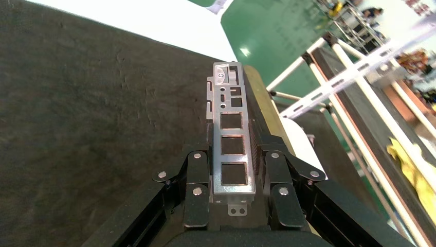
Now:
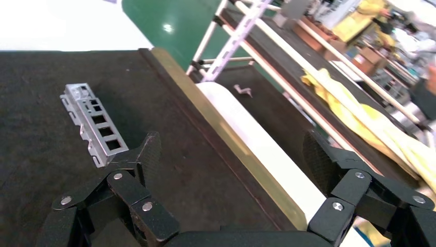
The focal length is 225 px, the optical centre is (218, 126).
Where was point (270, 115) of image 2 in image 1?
[328, 172]
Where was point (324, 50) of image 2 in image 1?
[417, 123]
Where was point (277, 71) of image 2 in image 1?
[359, 130]
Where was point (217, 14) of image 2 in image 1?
[308, 51]
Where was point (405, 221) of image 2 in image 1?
on the gripper
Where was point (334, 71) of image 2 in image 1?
[424, 151]
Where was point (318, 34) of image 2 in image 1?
[415, 104]
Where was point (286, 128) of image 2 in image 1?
hidden
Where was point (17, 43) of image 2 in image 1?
[124, 25]
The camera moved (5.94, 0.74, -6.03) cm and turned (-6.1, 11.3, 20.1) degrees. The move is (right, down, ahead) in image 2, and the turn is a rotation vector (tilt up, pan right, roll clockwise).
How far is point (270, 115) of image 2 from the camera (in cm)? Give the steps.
Same point in image 1: (328, 172)
Lens distortion: small
Corrected for the turn = (328, 172) rotated by (6.1, -11.3, -20.1) degrees = (282, 116)
Parallax in x = 282 − 270 = 12 px
Pixels from centre = 282 − 218 = 64 px
Depth = (focal length × move right − pixels from centre × move ahead) ÷ parallax = (225 × 5.94 − 64 × (-6.03)) ÷ 12 = (1336.5 − (-385.92)) ÷ 12 = 1722.42 ÷ 12 = 143.5 cm
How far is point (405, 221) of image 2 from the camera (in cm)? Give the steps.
Same point in image 1: it moves with the camera, so can't triangulate
Depth by eye ≈ 9.0 cm
